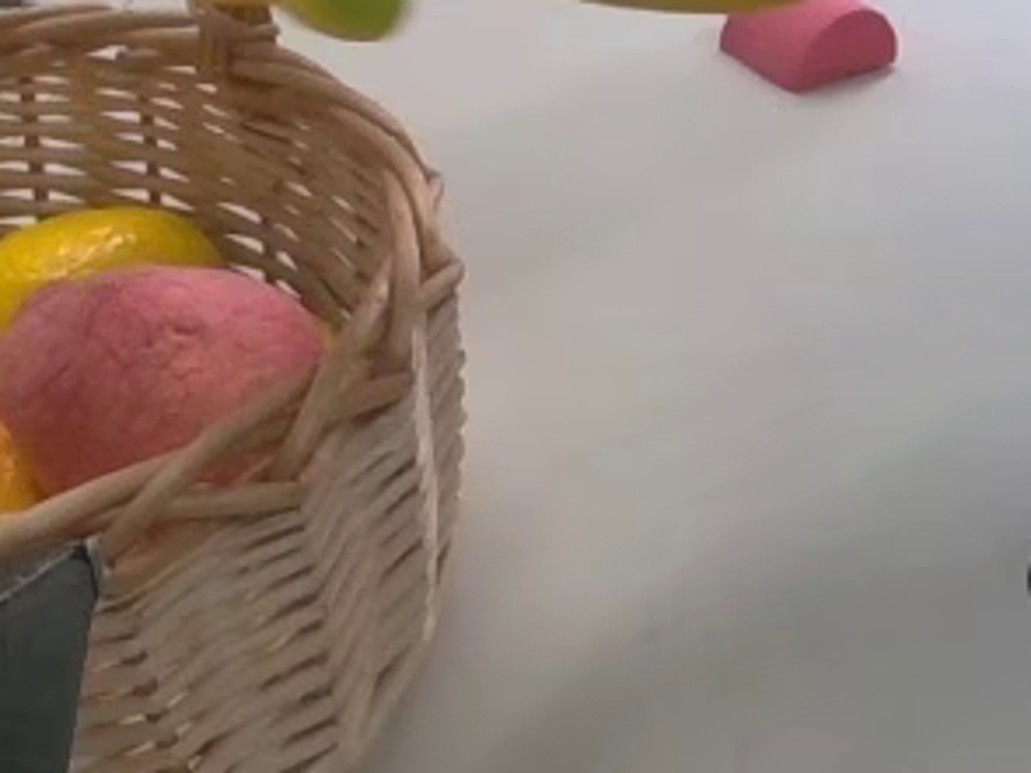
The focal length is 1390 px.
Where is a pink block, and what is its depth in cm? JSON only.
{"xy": [809, 40], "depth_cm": 50.9}
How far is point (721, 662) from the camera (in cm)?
31.1
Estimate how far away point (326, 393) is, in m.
0.23
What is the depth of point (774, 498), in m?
0.35
